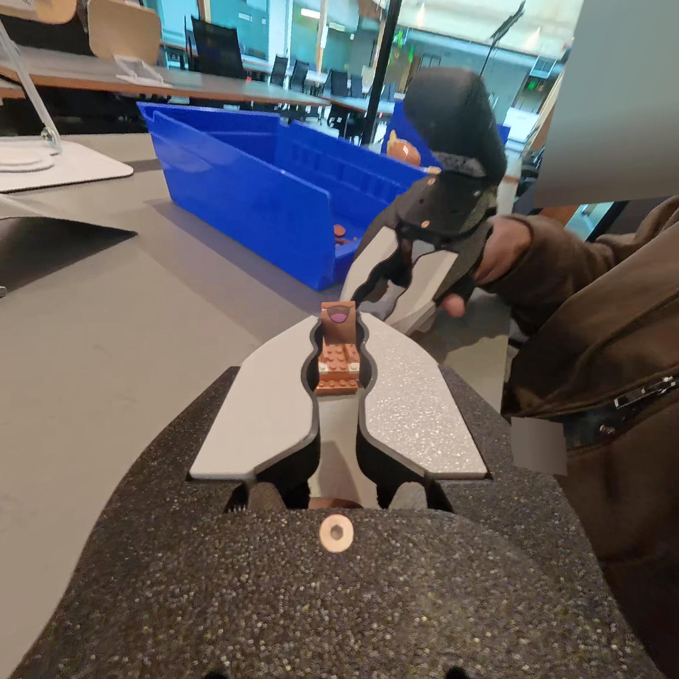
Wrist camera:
the small brown lego assembly at (x=337, y=361) to the spot at (x=453, y=204) straight line: 15.3 centimeters.
the spot at (x=463, y=673) ↔ the spot at (x=516, y=246) distance: 30.3 centimeters.
the small brown lego assembly at (x=337, y=361) distance to camera: 22.0 centimeters.
the spot at (x=648, y=476) camera distance: 16.0 centimeters.
camera-nearest of the spot at (x=494, y=545) and the spot at (x=516, y=246): The spot at (x=494, y=545).
camera-to-spot at (x=453, y=204) distance: 22.3 centimeters.
the spot at (x=463, y=673) depth (from camera): 3.7 centimeters.
measured depth of the spot at (x=516, y=283): 29.2 centimeters.
